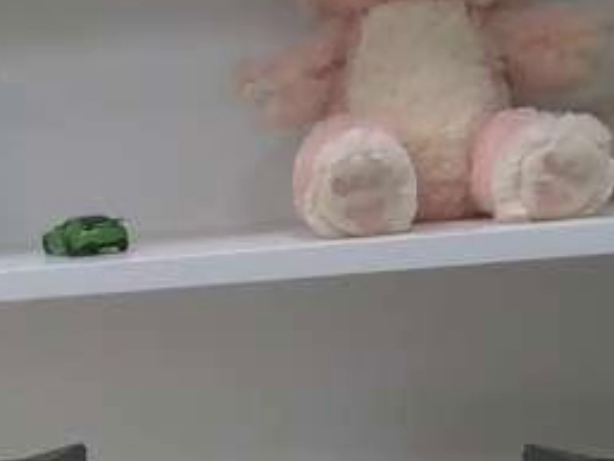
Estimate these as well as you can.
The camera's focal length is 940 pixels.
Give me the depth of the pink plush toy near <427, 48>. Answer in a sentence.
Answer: From the lens, the pink plush toy near <427, 48> is about 62 centimetres away.
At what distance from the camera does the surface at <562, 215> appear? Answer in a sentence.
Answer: The surface at <562, 215> is at a depth of 54 centimetres.
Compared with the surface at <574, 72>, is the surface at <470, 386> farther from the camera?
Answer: Yes.
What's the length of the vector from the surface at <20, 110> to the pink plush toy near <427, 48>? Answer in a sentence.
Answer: From the surface at <20, 110> to the pink plush toy near <427, 48> it is 35 centimetres.
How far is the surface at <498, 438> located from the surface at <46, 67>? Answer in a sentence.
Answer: The distance of the surface at <498, 438> from the surface at <46, 67> is about 48 centimetres.
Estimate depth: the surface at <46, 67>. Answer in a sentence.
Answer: The depth of the surface at <46, 67> is 76 centimetres.
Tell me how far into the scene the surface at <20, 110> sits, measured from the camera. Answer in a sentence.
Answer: In camera coordinates, the surface at <20, 110> has a depth of 76 centimetres.
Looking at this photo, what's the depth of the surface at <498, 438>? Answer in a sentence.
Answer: Judging by eye, the surface at <498, 438> is 77 centimetres from the camera.
